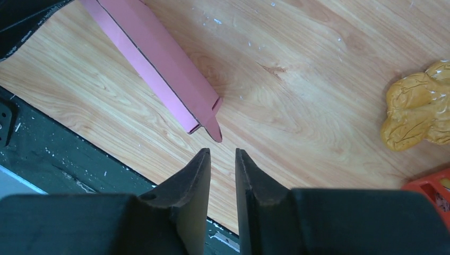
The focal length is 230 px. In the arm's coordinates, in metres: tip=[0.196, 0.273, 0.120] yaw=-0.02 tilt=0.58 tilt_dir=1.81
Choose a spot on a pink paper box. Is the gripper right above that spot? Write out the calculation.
Pink paper box: at (128, 22)
Where the gripper would land: (234, 112)
Gap right in the picture ≈ -0.062 m
Gap up in the picture ≈ 0.083 m
Picture right, in the arm's axes = (cos(yaw), sin(yaw)) = (cos(-0.02), sin(-0.02)) = (1.000, -0.020)
Picture up, in the arm's axes = (-sin(yaw), cos(yaw)) = (0.020, 1.000)
Move = gap right * picture right + gap up * picture up = -0.062 * (1.000, -0.020) + 0.083 * (0.020, 1.000) = (-0.060, 0.084) m
New position = tip + move = (0.196, 0.273) + (-0.060, 0.084) = (0.136, 0.357) m
Distance to move = sqrt((-0.060)^2 + 0.084^2) = 0.103 m
Lined up (within 0.02 m)? 0.103 >= 0.02, so no
